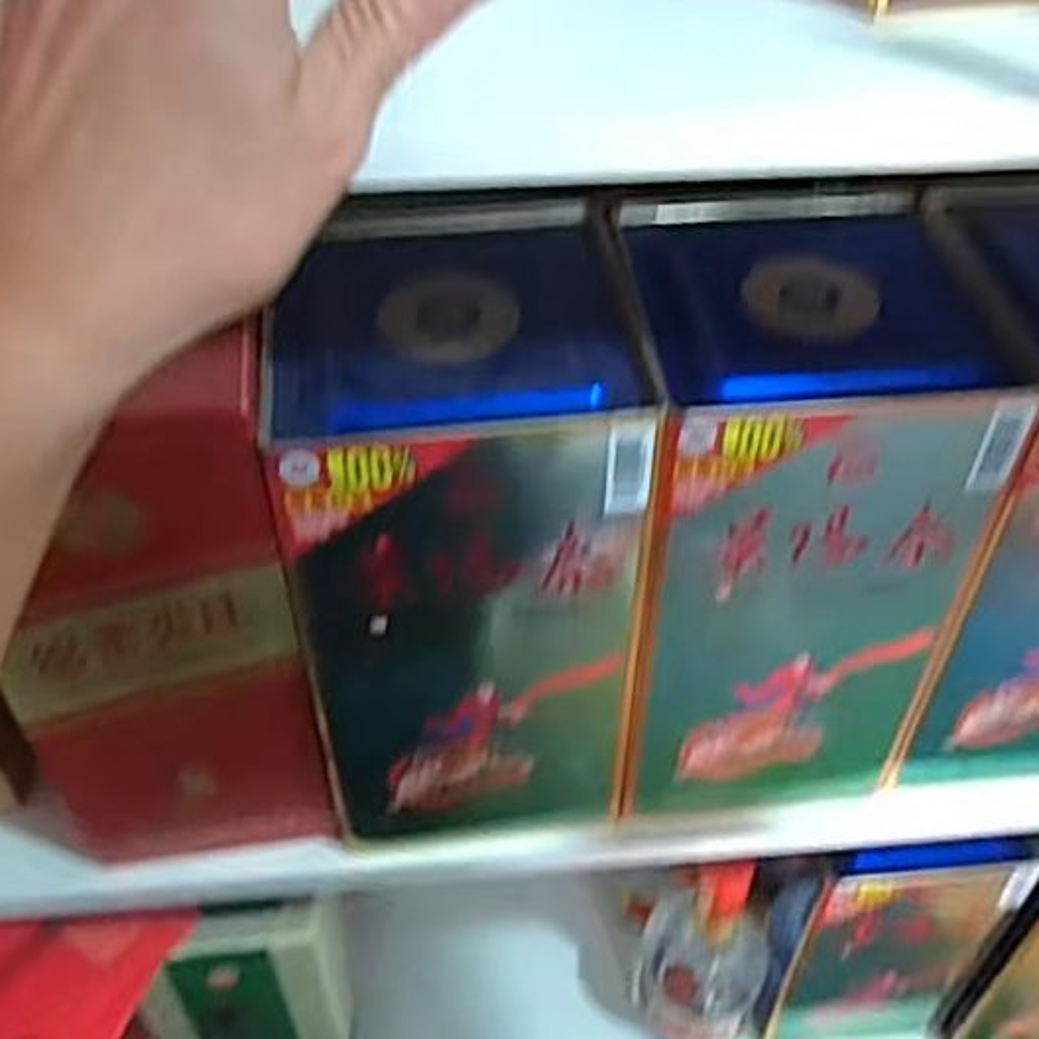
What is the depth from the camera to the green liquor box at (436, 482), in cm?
53.4
